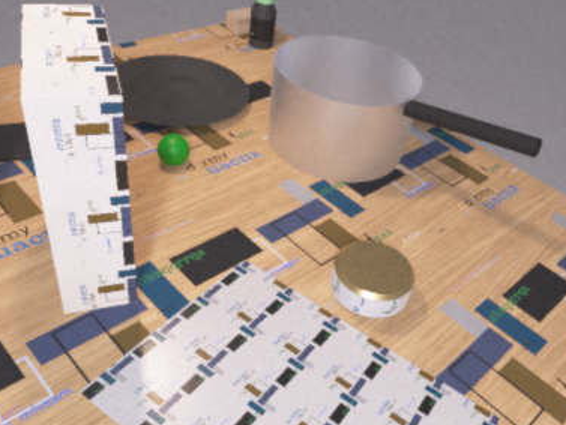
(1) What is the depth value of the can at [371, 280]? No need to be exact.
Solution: 0.56 m.
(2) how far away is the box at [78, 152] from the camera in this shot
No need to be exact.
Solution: 0.44 m.
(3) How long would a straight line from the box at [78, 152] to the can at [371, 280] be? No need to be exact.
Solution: 0.29 m.
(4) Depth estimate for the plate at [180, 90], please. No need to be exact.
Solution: 0.87 m.
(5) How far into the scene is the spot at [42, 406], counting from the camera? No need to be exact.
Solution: 0.47 m.
